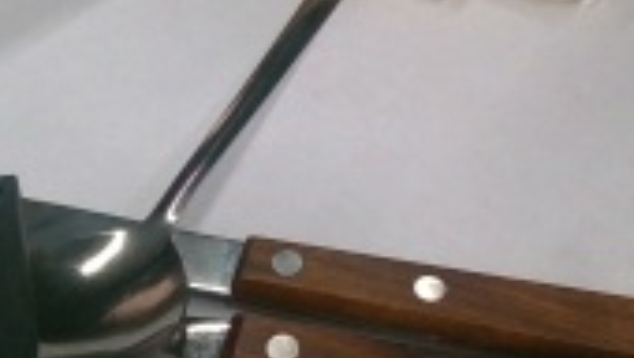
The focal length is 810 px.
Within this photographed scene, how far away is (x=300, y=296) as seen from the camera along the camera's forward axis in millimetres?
152

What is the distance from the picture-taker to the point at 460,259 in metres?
0.174

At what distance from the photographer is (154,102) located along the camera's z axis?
0.644ft

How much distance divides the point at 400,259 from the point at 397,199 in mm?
17

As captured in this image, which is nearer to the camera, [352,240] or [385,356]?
[385,356]

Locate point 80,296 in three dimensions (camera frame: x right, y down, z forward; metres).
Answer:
(-0.037, 0.019, 0.130)

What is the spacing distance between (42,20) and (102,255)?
9.8cm

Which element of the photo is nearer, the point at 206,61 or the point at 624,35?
the point at 206,61

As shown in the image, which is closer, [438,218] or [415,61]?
[438,218]

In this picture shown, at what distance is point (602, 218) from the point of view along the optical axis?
0.185 metres

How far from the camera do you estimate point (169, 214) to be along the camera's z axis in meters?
0.172

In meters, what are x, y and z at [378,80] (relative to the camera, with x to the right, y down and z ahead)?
(0.016, -0.026, 0.209)

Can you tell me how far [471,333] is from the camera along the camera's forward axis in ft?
0.491

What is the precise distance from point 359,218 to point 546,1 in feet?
0.347

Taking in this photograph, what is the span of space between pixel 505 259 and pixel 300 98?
6.5cm

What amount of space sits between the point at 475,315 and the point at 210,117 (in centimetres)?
8.1

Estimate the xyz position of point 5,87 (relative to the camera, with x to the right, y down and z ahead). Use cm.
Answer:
(-7.4, -2.2, 19.5)

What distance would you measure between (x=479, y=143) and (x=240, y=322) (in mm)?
81

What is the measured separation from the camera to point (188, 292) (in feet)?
0.472

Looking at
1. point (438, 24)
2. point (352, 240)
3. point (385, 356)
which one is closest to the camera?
point (385, 356)

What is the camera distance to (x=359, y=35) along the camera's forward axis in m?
0.221

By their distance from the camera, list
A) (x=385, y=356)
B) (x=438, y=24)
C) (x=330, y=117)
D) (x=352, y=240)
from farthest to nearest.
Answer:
(x=438, y=24), (x=330, y=117), (x=352, y=240), (x=385, y=356)

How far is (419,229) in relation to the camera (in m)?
0.178
